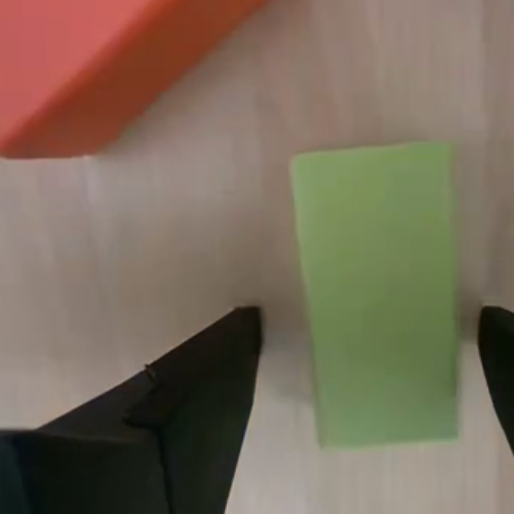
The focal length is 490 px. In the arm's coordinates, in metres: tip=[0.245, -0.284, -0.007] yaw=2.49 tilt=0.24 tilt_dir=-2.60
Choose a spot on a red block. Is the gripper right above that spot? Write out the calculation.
Red block: at (58, 38)
Where the gripper would land: (362, 331)
Gap right in the picture ~ -0.050 m
Gap up in the picture ~ 0.054 m
Picture right, in the arm's axes = (cos(yaw), sin(yaw)) = (cos(2.49), sin(2.49)) = (-0.795, 0.606)
Picture up, in the arm's axes = (-sin(yaw), cos(yaw)) = (-0.606, -0.795)
Move = gap right * picture right + gap up * picture up = -0.050 * (-0.795, 0.606) + 0.054 * (-0.606, -0.795) = (0.007, -0.073) m
Goal = tip + move = (0.245, -0.284) + (0.007, -0.073) = (0.252, -0.357) m
Distance to move = sqrt(0.007**2 + (-0.073)**2) = 0.073 m
Lined up (within 0.02 m)? 0.073 >= 0.02, so no
